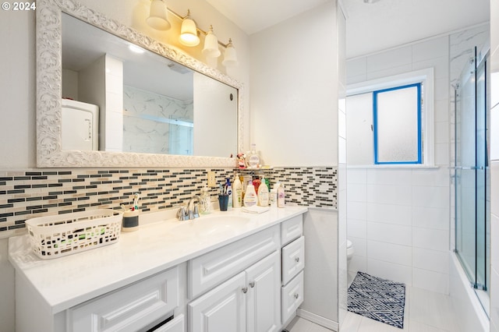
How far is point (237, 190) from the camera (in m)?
1.77
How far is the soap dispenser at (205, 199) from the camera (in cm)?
153.6
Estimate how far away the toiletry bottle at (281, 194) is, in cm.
174.6
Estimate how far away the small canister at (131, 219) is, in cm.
110.7
